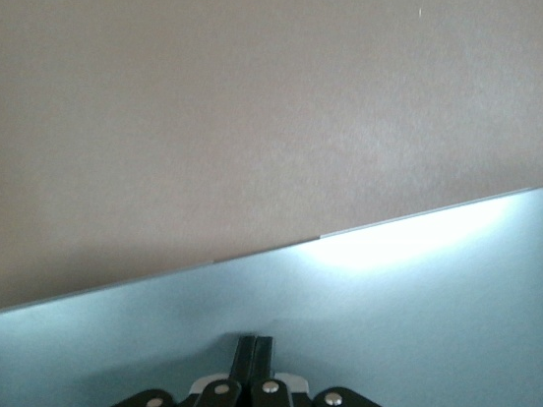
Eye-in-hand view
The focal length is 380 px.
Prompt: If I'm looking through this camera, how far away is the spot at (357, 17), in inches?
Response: I'd say 8.0 inches.

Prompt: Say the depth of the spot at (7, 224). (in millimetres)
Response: Its depth is about 187 millimetres.

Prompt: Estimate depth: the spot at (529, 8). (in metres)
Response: 0.207 metres.

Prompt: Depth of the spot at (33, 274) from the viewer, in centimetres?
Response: The depth is 18.6 centimetres.

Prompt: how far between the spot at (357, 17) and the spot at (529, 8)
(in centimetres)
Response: Roughly 9.7 centimetres.

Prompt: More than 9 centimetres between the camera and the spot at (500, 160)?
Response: yep

